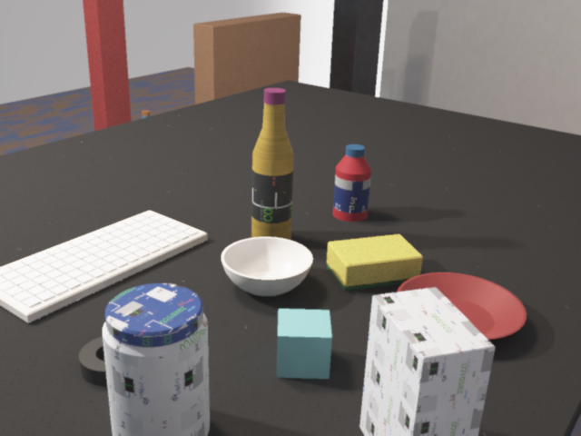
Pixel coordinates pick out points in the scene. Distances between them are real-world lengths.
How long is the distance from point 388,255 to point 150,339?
17.08 inches

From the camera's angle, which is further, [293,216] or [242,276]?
[293,216]

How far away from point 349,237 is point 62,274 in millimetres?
427

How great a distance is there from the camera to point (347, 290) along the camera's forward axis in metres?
0.869

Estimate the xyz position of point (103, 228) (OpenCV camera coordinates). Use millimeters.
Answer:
(-283, 16, 991)

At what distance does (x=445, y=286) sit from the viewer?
866mm

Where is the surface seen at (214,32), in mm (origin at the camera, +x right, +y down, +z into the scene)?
(-346, -846, 2981)

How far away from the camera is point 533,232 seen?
1062 millimetres

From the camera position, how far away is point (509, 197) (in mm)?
1202

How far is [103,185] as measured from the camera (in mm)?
1187

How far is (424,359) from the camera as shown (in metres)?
0.492

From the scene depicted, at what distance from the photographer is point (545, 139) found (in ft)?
5.095

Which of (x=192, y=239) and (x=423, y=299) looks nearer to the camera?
(x=423, y=299)

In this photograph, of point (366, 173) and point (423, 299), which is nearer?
point (423, 299)

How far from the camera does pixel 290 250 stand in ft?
2.968

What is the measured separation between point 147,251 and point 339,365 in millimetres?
347

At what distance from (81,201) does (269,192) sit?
1.216ft

